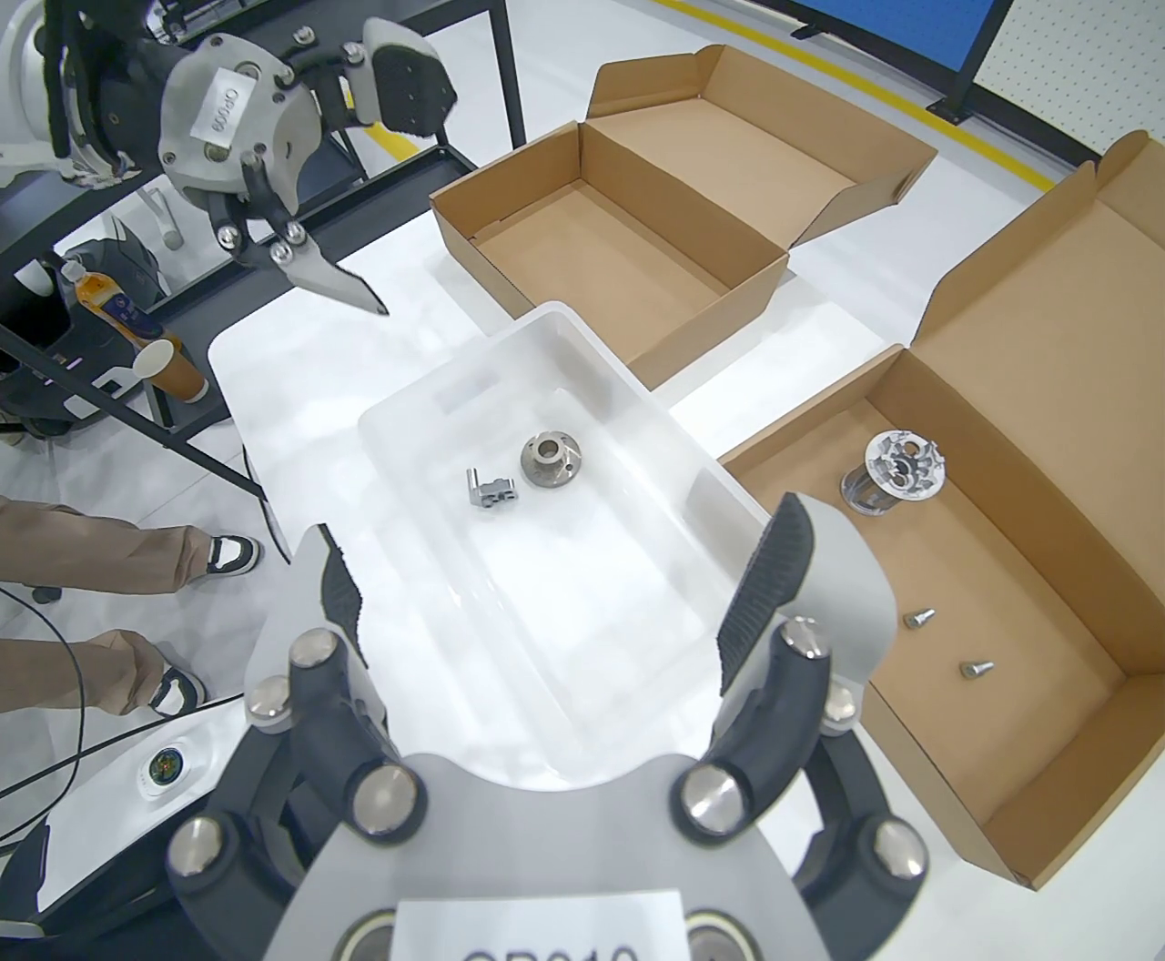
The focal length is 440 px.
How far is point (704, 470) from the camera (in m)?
0.30
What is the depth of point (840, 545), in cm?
8.2
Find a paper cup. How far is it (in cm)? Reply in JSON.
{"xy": [169, 363], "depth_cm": 71.1}
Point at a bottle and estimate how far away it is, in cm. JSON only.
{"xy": [105, 301], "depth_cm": 67.8}
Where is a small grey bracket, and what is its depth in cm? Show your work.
Pixel: (491, 487)
Edge pixels: (467, 485), (515, 497)
Size in the image = √((515 - 467)² + (497 - 485)²) = 49 px
True size ≈ 4.5 cm
Distance from the camera = focal length · true size / size in the image = 440 · 4.5 / 49 = 40.4 cm
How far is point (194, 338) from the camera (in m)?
0.81
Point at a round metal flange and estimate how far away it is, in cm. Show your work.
Pixel: (550, 460)
Edge pixels: (521, 460), (581, 460)
Size in the image = 581 - 521 = 60 px
True size ≈ 5.4 cm
Distance from the camera = focal length · true size / size in the image = 440 · 5.4 / 60 = 39.6 cm
